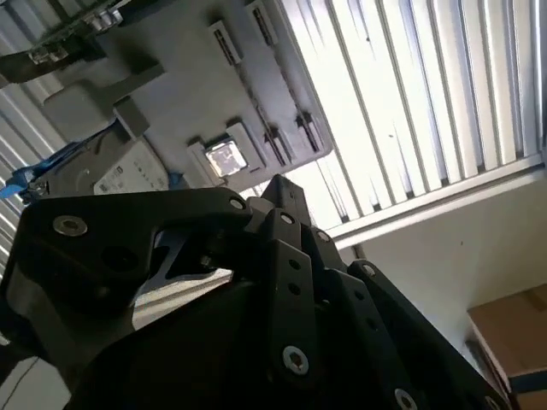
The distance from the camera to the point at (332, 114) is 0.342 meters.
The point at (532, 120) appears at a camera distance of 0.343 meters.
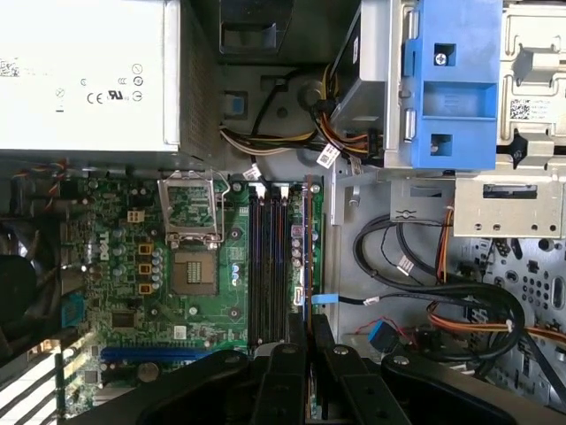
The distance from the camera to the point at (207, 150) is 0.253 meters.
The point at (262, 185) appears at a camera distance of 0.315 meters.
